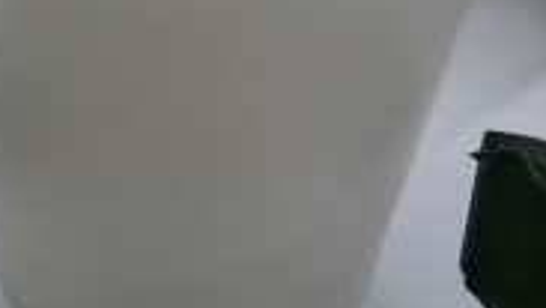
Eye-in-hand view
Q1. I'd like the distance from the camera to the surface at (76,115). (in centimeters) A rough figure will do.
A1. 8

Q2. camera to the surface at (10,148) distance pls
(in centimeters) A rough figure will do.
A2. 9

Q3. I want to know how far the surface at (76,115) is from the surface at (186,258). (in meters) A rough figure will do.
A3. 0.03

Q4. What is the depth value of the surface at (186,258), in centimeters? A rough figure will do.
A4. 10

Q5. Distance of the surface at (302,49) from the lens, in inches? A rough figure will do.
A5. 3

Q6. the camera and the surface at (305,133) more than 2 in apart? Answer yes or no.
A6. yes

